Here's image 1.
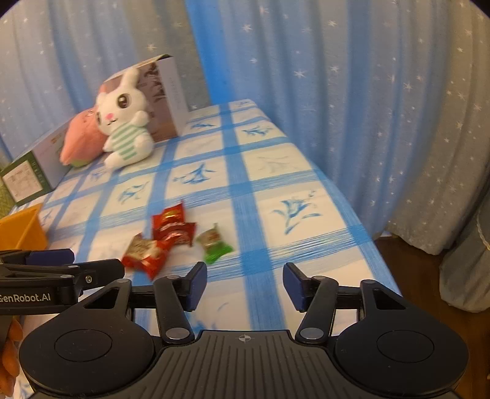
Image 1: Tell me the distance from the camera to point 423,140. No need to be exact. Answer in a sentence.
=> The range from the camera to point 423,140 is 0.62 meters.
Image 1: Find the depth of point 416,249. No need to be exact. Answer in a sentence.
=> From the lens, point 416,249 is about 0.96 meters away.
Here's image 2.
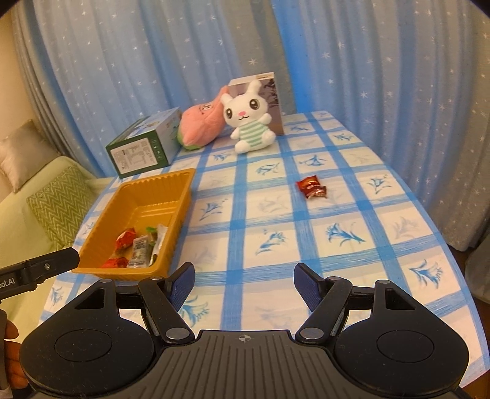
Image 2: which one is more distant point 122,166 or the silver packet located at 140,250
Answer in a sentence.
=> As for point 122,166 and the silver packet located at 140,250, the farther away is point 122,166.
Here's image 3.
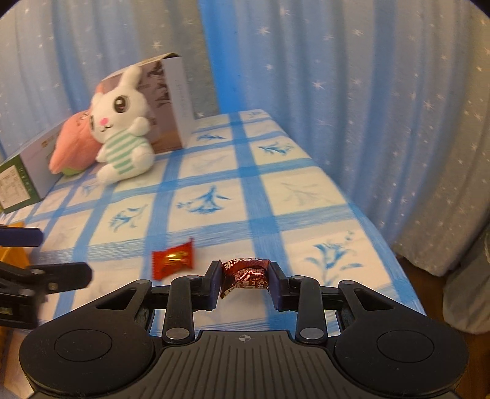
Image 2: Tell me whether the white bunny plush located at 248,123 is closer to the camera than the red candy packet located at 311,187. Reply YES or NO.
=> NO
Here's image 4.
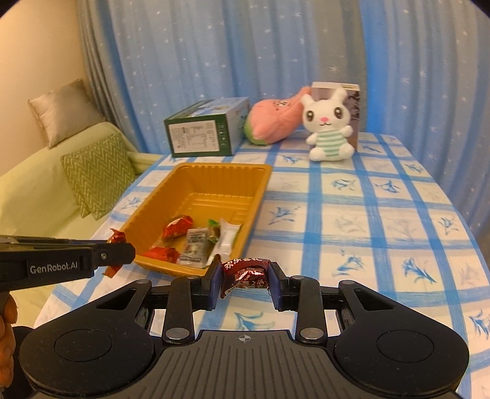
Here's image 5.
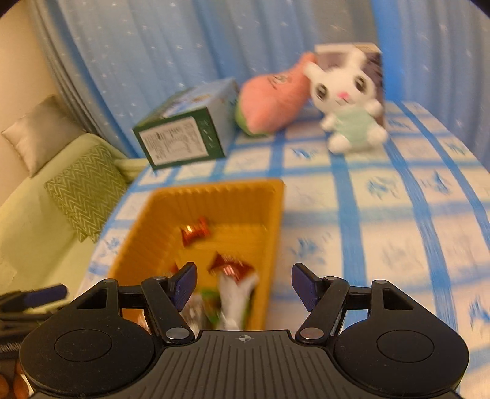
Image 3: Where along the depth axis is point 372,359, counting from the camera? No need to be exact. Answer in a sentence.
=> In camera coordinates, point 372,359 has a depth of 0.04 meters.
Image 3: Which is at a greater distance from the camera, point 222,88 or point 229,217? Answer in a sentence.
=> Of point 222,88 and point 229,217, the one farther from the camera is point 222,88.
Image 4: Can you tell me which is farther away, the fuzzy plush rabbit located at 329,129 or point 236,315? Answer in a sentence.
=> Between the fuzzy plush rabbit located at 329,129 and point 236,315, the object deeper in the scene is the fuzzy plush rabbit located at 329,129.
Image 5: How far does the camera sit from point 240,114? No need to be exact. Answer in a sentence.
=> From the look of it, point 240,114 is 0.48 meters from the camera.
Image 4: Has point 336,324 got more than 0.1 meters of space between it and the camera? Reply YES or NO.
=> YES
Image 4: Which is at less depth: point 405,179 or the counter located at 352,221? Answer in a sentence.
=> Of point 405,179 and the counter located at 352,221, the one in front from the camera's view is the counter located at 352,221.
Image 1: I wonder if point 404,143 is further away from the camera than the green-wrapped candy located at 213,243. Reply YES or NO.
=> YES
